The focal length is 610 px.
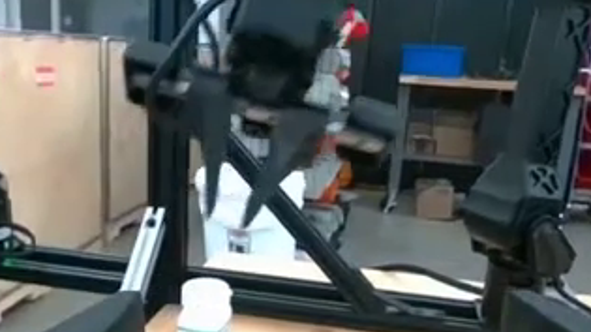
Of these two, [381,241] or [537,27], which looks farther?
[381,241]

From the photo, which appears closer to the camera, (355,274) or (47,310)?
(355,274)

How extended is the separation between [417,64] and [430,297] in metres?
3.336

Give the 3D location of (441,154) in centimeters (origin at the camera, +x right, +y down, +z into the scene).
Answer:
(93.9, -6.5, 398.9)

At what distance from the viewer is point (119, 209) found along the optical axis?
306.5 centimetres

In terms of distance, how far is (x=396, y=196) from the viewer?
3964mm

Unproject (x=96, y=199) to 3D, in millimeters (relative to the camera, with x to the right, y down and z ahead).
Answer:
(-945, 162, 2822)

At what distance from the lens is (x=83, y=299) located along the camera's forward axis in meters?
2.429

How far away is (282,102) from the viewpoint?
38.9cm

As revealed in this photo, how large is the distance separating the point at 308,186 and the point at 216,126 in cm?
245.2

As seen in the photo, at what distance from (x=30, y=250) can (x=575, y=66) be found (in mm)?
608

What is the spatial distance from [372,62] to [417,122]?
485 millimetres

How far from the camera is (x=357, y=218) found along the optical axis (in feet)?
12.369

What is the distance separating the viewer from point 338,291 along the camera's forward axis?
65.3cm

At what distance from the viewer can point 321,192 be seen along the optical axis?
9.626 ft

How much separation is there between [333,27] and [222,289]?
236 mm

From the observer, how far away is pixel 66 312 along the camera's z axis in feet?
7.611

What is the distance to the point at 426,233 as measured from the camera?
11.621 ft

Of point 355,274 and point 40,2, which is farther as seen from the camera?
point 40,2

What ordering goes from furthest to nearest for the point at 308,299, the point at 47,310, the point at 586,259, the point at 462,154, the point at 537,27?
1. the point at 462,154
2. the point at 586,259
3. the point at 47,310
4. the point at 308,299
5. the point at 537,27

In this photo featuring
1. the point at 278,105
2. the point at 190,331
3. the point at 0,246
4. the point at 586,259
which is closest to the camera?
the point at 278,105

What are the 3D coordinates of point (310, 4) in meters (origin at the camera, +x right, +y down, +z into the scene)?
(0.008, -0.093, 0.359)

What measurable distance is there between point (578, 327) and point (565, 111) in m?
0.522
